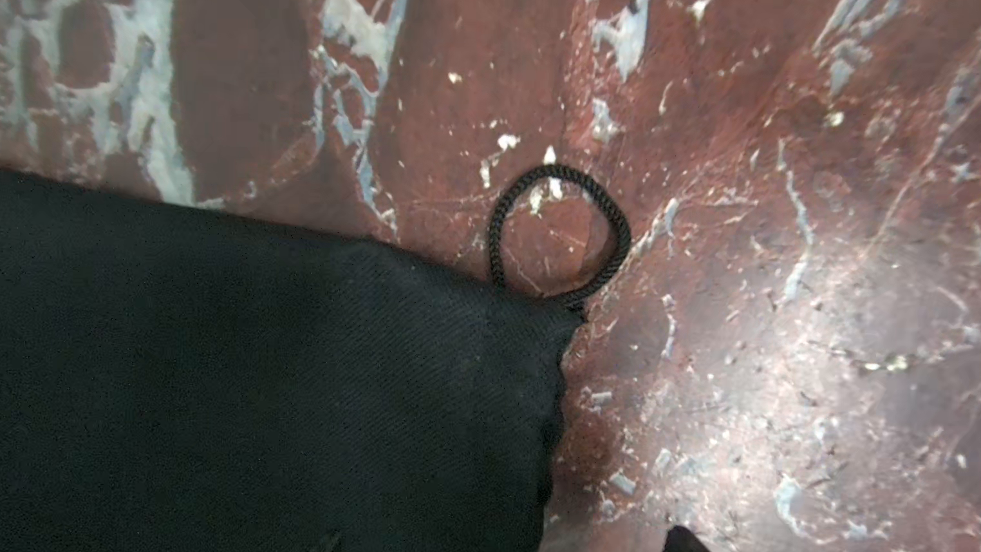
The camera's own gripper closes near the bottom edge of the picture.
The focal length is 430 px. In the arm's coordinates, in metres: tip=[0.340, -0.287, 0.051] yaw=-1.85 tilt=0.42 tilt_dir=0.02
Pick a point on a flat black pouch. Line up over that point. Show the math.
Flat black pouch: at (189, 417)
Going straight down, the gripper lands at: (516, 487)
Gap right in the image ~ -0.098 m
Gap up in the image ~ 0.015 m
Image right, in the arm's axes = (cos(yaw), sin(yaw)) = (cos(-1.85), sin(-1.85)) = (-0.276, -0.961)
Image up, in the arm's axes = (-sin(yaw), cos(yaw)) = (0.961, -0.276)
Move = gap right * image right + gap up * image up = -0.098 * (-0.276, -0.961) + 0.015 * (0.961, -0.276) = (0.041, 0.090) m
New position = tip + move = (0.340, -0.287) + (0.041, 0.090) = (0.381, -0.197) m
Length of the move = sqrt(0.041**2 + 0.090**2) = 0.099 m
Lined up before moving (within 0.02 m)? 0.099 >= 0.02, so no
